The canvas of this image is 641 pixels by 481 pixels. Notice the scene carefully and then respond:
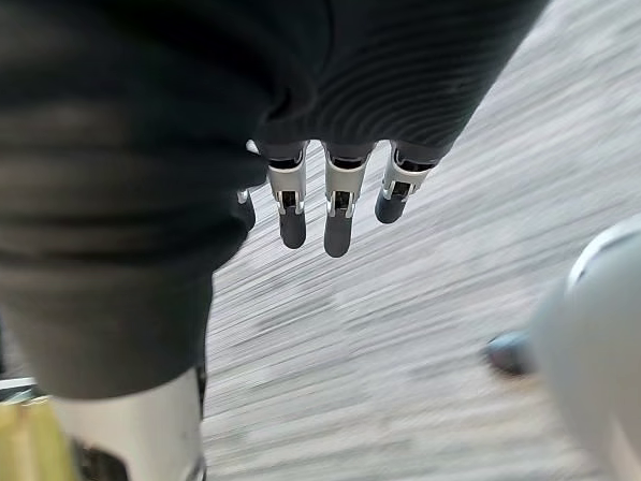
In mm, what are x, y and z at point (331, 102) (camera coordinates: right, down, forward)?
(2, -28, 67)

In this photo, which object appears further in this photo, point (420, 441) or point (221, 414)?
point (221, 414)

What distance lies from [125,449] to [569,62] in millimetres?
693

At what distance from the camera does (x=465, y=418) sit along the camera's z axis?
0.50 metres

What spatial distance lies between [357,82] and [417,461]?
2.062ft

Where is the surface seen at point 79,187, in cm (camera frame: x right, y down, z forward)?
(-2.9, -0.6, 3.9)

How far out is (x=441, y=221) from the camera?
1.840 ft

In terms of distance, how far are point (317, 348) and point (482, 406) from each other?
0.30 metres

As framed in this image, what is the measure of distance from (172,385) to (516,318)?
54.8cm

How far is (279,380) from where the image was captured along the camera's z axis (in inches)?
26.13

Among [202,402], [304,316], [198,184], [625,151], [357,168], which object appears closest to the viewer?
[198,184]

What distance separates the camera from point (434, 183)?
0.57m

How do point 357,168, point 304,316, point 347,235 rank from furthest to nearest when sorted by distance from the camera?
point 304,316
point 347,235
point 357,168

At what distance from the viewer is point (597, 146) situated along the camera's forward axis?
1.572ft

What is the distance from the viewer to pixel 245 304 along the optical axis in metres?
0.73

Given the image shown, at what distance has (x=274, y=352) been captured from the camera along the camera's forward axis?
67.9 cm

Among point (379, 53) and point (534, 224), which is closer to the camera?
point (379, 53)

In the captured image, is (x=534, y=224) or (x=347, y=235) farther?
(x=534, y=224)

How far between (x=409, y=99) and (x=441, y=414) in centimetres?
57.6

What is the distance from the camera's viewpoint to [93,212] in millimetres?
42

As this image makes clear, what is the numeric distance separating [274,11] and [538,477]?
2.084ft

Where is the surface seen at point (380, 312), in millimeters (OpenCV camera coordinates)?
(109, 132, 585)

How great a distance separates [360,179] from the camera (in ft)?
0.47
